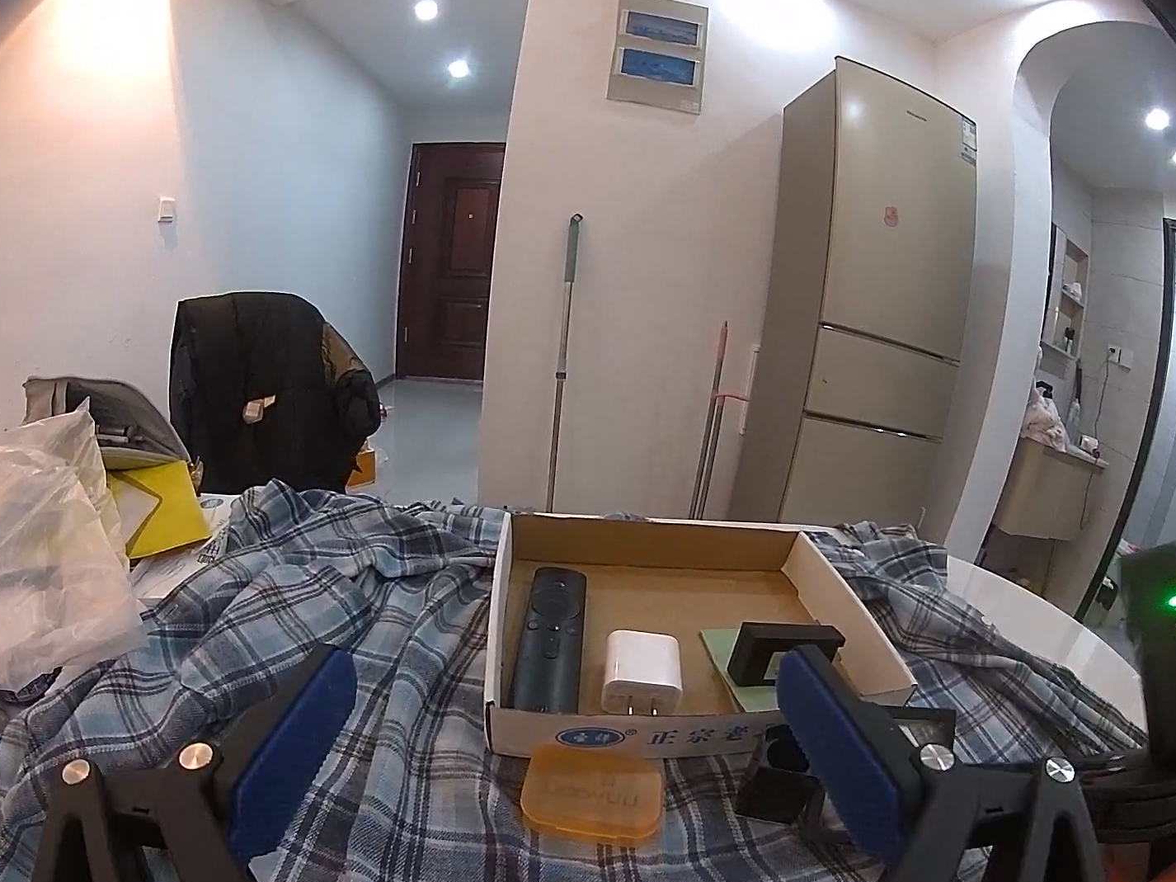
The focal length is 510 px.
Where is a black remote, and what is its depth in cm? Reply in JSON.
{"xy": [548, 672], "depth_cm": 26.5}
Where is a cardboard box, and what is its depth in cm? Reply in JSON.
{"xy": [680, 578], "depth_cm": 38.4}
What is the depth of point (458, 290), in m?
4.011
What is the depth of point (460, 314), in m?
4.096
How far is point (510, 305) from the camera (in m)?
1.624
